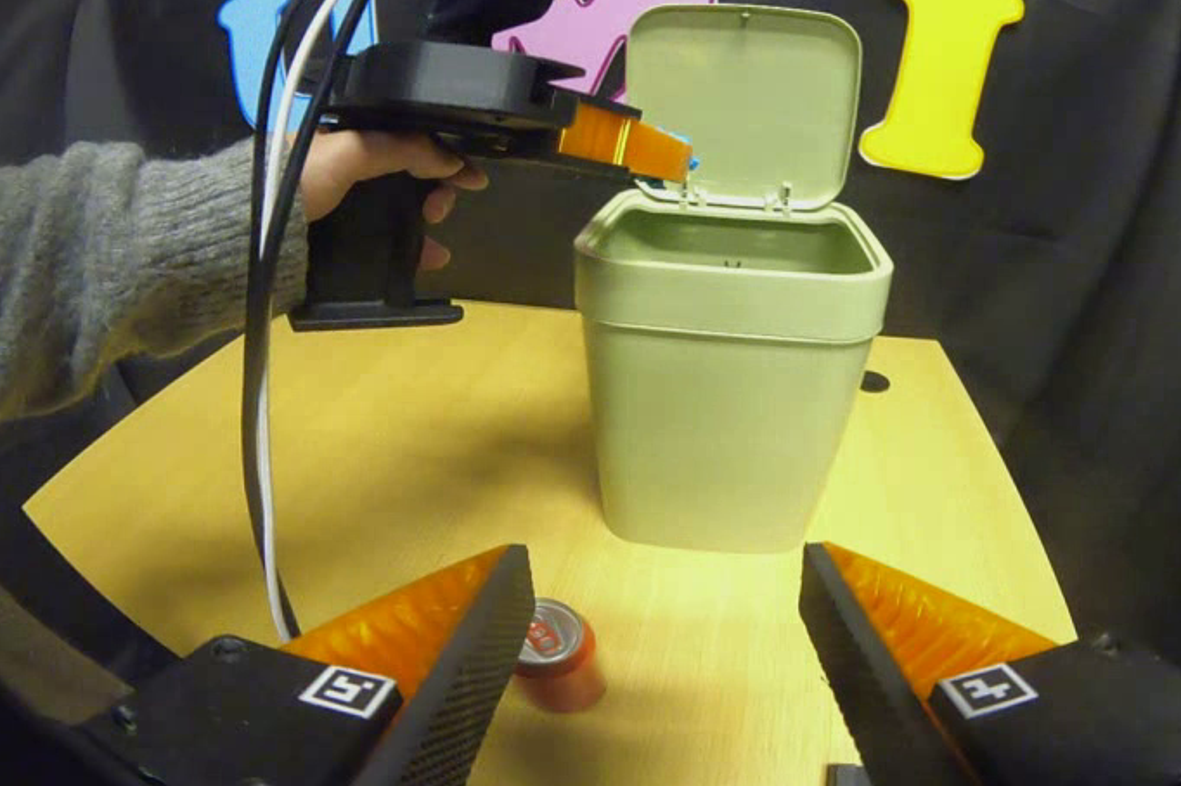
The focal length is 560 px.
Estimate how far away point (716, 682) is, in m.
0.306
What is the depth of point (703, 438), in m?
0.369
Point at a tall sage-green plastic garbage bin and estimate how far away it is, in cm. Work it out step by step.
Location: (776, 315)
Opposite edges: (575, 278), (890, 278)
Size in pixels = 890 - 575 = 315 px
Real size ≈ 18.5 cm
Depth = focal length · real size / size in pixels = 560 · 18.5 / 315 = 32.9 cm
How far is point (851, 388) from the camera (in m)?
0.335
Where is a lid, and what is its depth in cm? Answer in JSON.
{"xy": [738, 68], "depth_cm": 41.1}
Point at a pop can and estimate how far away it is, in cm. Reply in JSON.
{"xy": [561, 674], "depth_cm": 23.8}
